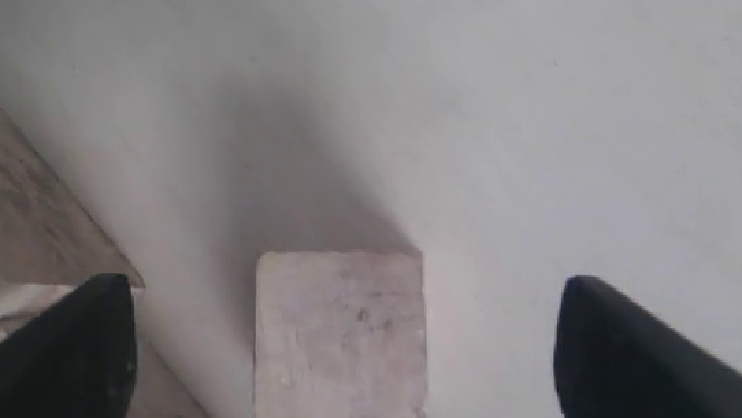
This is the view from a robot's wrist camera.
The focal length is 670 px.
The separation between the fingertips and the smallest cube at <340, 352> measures 1.2 inches.
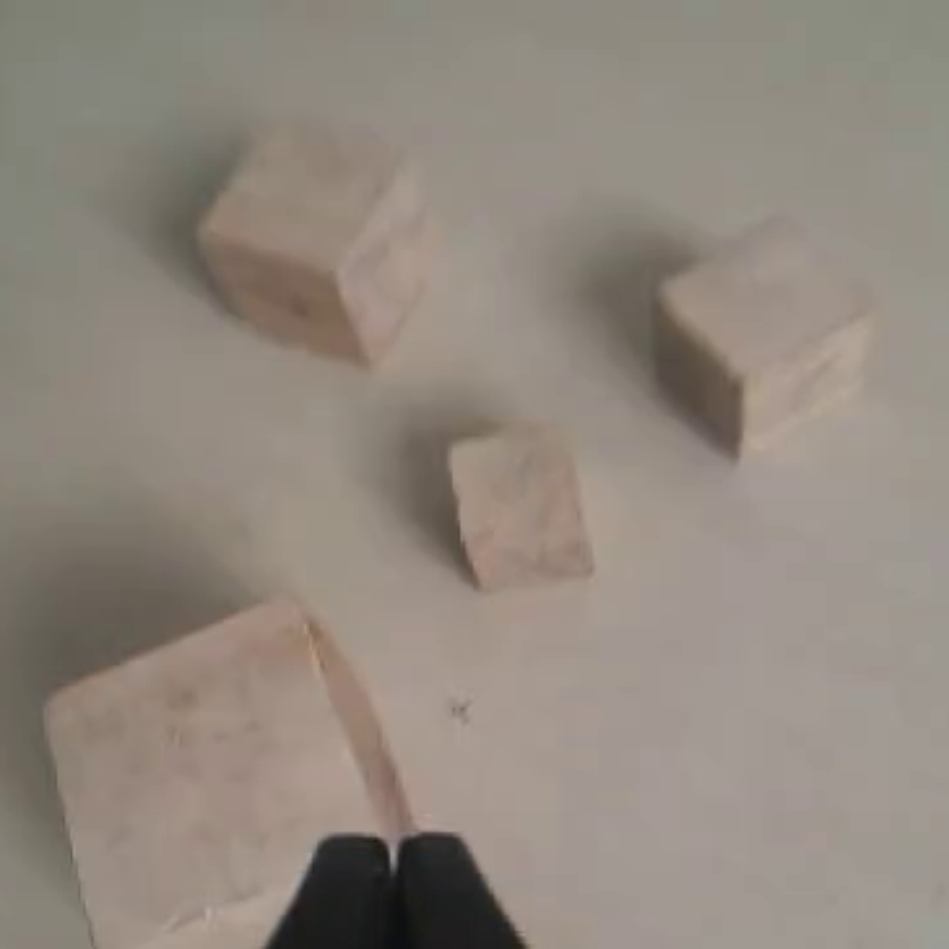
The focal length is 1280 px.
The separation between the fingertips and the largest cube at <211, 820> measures 8.4 inches.
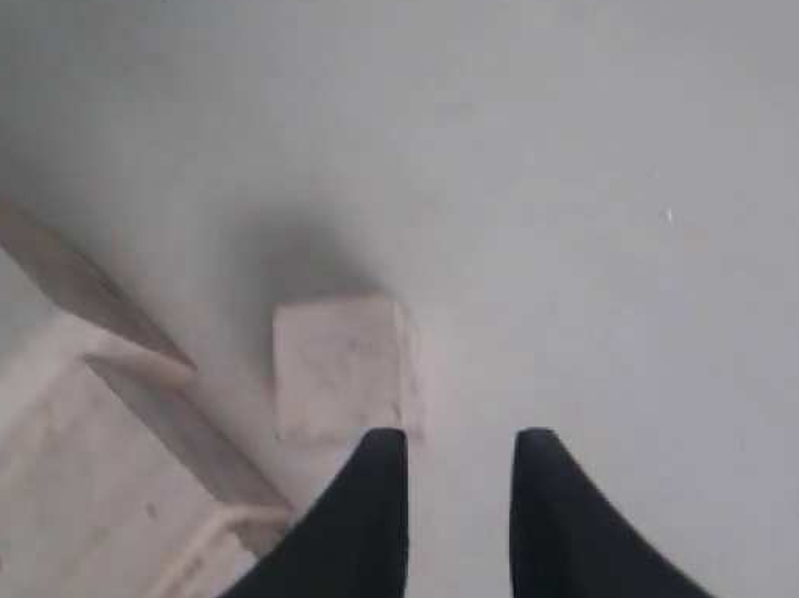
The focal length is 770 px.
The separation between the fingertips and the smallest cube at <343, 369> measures 4.5 inches.
